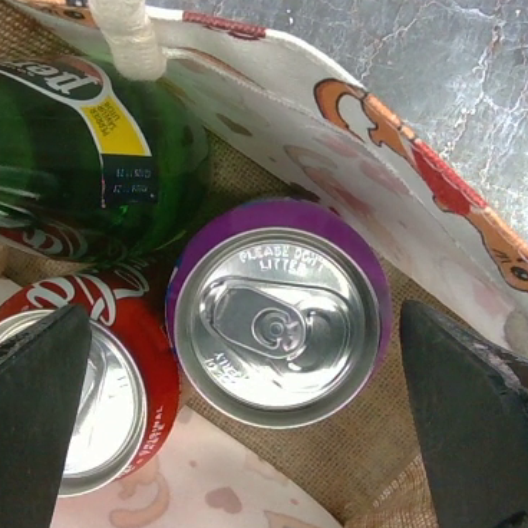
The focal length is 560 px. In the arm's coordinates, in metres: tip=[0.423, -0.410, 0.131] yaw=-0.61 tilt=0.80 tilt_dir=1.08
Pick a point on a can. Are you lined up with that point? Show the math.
Can: at (279, 312)
Where the gripper would land if lowered vertically: (241, 307)
Error right in the picture ~ 0.011 m
Error up in the picture ~ 0.000 m
Picture right, in the arm's axes = (cos(yaw), sin(yaw)) = (cos(-0.61), sin(-0.61)) = (0.820, -0.573)
Picture up, in the arm's axes = (-sin(yaw), cos(yaw)) = (0.573, 0.820)
Move = error right * picture right + error up * picture up = 0.011 * (0.820, -0.573) + 0.000 * (0.573, 0.820) = (0.009, -0.006) m
Goal = tip + move = (0.423, -0.410) + (0.009, -0.006) = (0.432, -0.416) m
Length of the move = sqrt(0.009**2 + (-0.006)**2) = 0.011 m
Lined up (within 0.02 m)? 0.011 < 0.02, so yes
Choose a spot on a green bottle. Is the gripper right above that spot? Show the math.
Green bottle: at (59, 157)
Where the gripper would land if lowered vertically: (241, 307)
Error right in the picture ~ -0.039 m
Error up in the picture ~ 0.040 m
Picture right, in the arm's axes = (cos(yaw), sin(yaw)) = (cos(-0.61), sin(-0.61)) = (0.820, -0.573)
Picture up, in the arm's axes = (-sin(yaw), cos(yaw)) = (0.573, 0.820)
Move = error right * picture right + error up * picture up = -0.039 * (0.820, -0.573) + 0.040 * (0.573, 0.820) = (-0.009, 0.055) m
Goal = tip + move = (0.423, -0.410) + (-0.009, 0.055) = (0.414, -0.355) m
Length of the move = sqrt((-0.009)**2 + 0.055**2) = 0.056 m
Lined up (within 0.02 m)? 0.056 >= 0.02, so no
